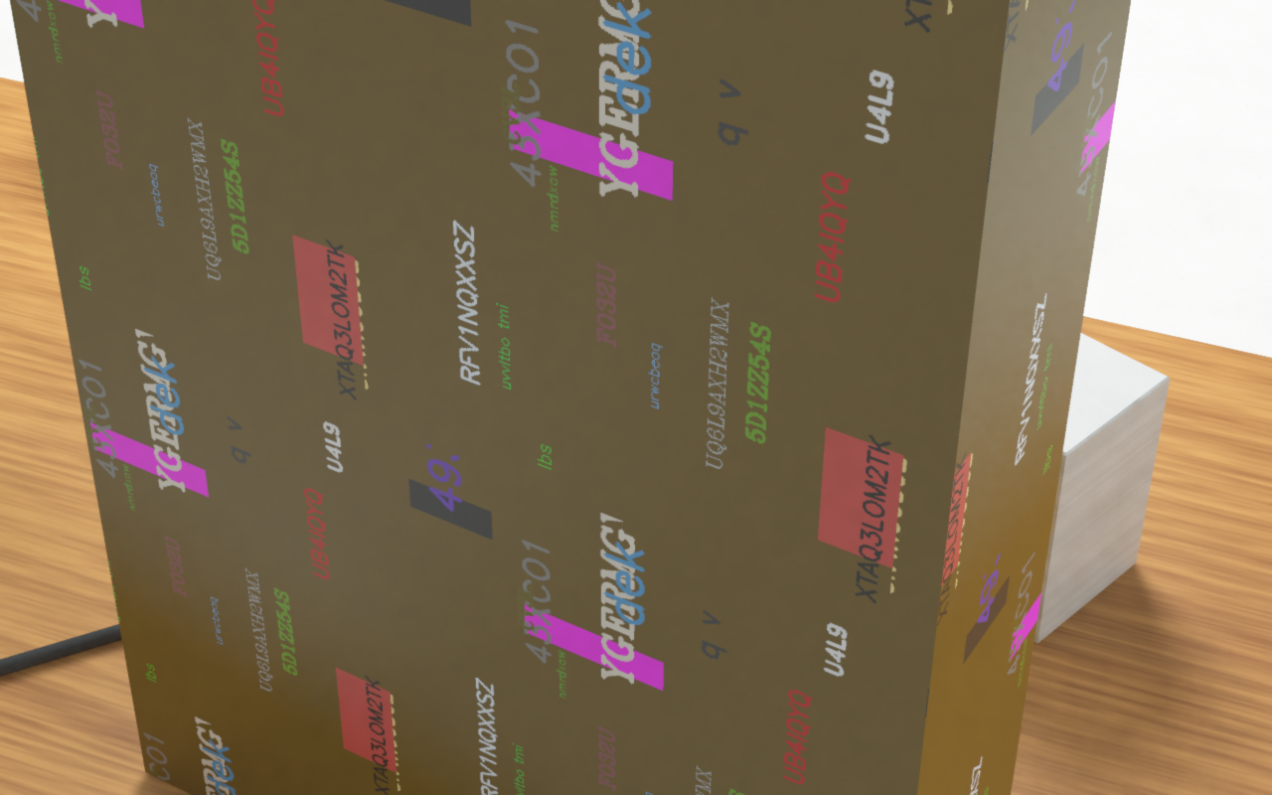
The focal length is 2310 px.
Depth estimate for the surface at column 463, row 28, please. -> 40.4 centimetres
Do you think the surface at column 311, row 91 or the surface at column 194, row 574 is closer to the camera? -> the surface at column 311, row 91
Distance from camera to the surface at column 397, row 698 minus distance to the surface at column 966, row 629: what is it? -> 8.2 centimetres
What's the distance to the surface at column 111, row 645 from the camera position? -> 63.8 centimetres
How far apart are the surface at column 704, row 7 and the surface at column 397, row 698 in real space, point to point? -> 20.8 centimetres
Quick one: depth of the surface at column 704, row 7? -> 37.4 centimetres
